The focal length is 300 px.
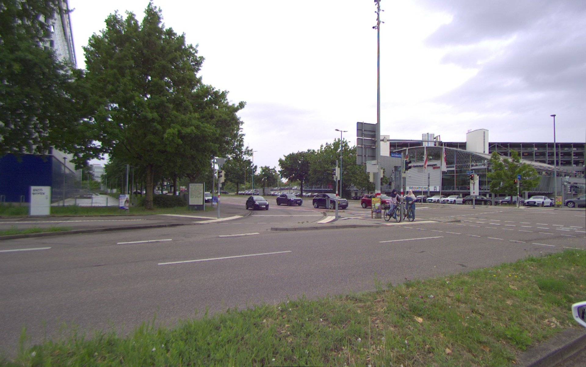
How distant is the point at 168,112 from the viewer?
72.0 ft

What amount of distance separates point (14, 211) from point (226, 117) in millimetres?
14535

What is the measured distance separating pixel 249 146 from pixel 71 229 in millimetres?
28381

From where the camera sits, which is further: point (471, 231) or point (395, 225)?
point (395, 225)

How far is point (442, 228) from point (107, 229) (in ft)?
43.6

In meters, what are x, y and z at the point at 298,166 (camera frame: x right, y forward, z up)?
(0.79, 73.38, 4.41)

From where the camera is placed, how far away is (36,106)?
2154cm

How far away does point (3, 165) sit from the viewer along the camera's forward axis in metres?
29.0

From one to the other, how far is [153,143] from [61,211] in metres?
7.68

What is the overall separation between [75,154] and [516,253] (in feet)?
83.8

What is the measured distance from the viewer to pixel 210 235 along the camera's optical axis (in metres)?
9.75

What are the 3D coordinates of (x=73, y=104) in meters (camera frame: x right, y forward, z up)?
(-15.67, 21.26, 5.49)

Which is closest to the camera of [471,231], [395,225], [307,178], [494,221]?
[471,231]

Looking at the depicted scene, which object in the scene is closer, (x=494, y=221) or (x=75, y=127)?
(x=494, y=221)

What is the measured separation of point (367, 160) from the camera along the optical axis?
20.1m

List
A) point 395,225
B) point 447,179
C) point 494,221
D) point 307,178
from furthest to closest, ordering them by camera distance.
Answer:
point 307,178 → point 447,179 → point 494,221 → point 395,225

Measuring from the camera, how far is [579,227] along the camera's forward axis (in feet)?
44.7

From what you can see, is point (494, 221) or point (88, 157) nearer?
point (494, 221)

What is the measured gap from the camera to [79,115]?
70.8 feet

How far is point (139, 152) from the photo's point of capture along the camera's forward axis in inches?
965

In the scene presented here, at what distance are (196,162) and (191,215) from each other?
11446mm

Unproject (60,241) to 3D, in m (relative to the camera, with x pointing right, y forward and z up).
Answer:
(-6.62, 8.47, -1.51)

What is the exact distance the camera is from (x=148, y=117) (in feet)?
67.2
